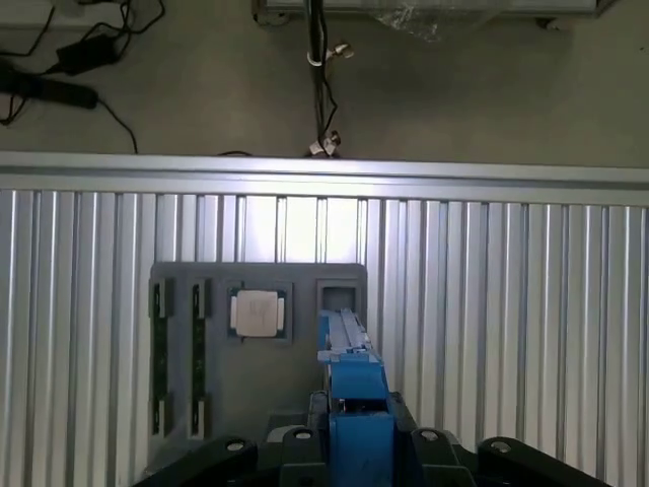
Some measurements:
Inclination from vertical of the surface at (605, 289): 90°
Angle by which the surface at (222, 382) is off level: 1°
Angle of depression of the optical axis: 88°
